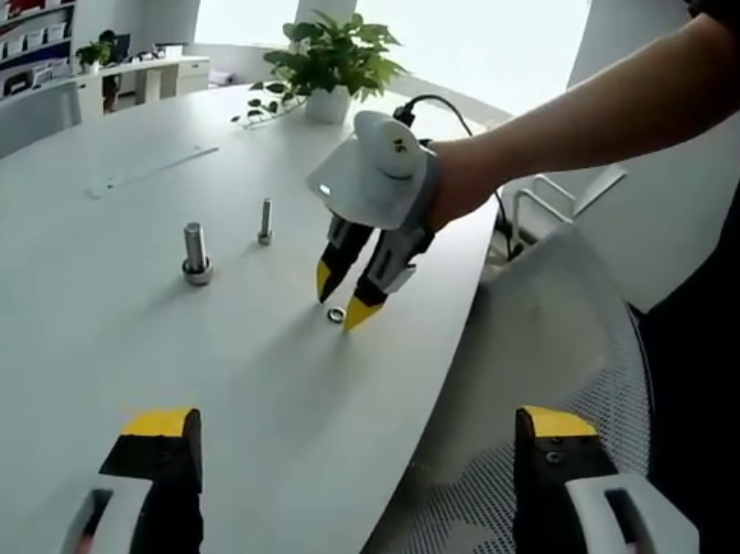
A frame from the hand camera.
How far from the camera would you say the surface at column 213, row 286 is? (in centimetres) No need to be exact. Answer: around 32 centimetres
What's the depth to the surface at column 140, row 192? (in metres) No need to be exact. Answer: around 0.41 metres
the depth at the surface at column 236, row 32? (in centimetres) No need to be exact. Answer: around 284 centimetres
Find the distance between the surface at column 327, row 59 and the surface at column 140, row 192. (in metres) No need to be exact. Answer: around 0.64 metres
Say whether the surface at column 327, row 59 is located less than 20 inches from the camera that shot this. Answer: no
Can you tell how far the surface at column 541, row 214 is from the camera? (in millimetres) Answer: around 1607 millimetres
